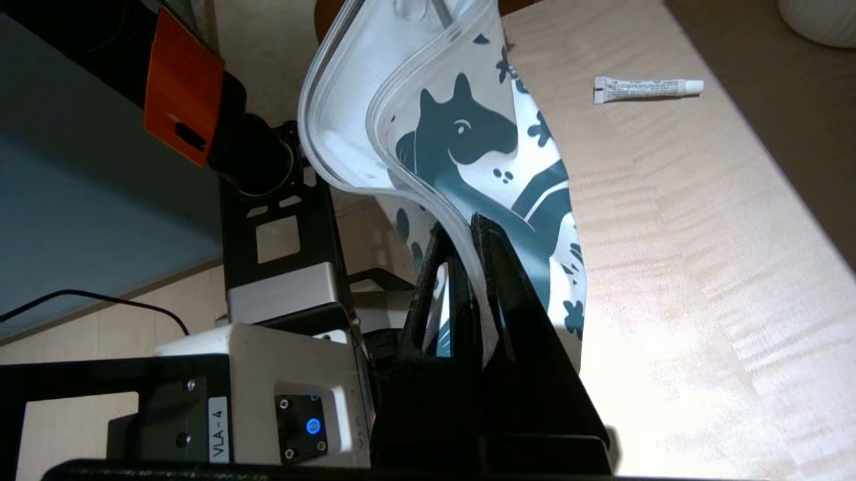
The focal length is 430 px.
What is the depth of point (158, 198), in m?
0.984
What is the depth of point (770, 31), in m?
0.322
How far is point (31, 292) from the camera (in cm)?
115.0
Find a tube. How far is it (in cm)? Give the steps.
Location: (613, 89)
Opposite edges: (594, 90), (701, 90)
Apparent span = 701 - 594 = 107 px
True span ≈ 7.5 cm
Depth = focal length · true span / apparent span = 430 · 7.5 / 107 = 30.1 cm
